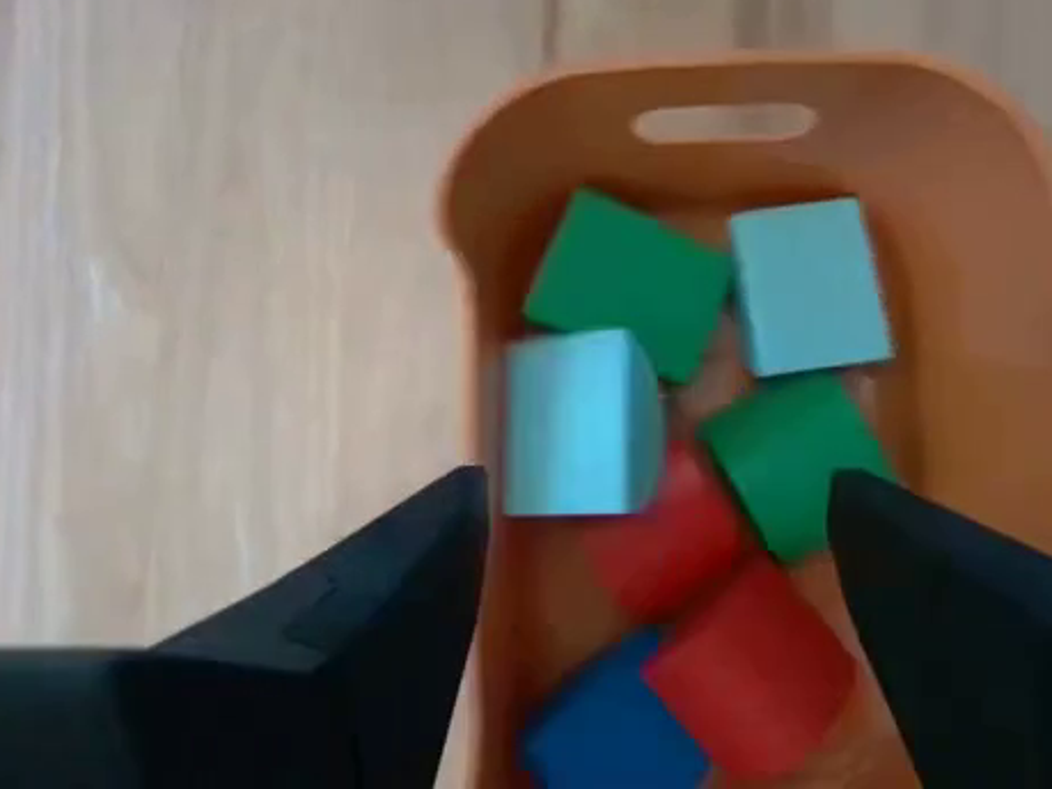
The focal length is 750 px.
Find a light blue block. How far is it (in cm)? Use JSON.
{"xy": [817, 326], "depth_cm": 15.6}
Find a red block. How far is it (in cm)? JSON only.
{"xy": [750, 675], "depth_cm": 14.1}
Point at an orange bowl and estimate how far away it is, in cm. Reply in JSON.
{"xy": [922, 145], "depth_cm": 13.2}
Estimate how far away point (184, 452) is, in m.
0.180
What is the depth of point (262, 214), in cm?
18.5
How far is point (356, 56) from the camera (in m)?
0.188
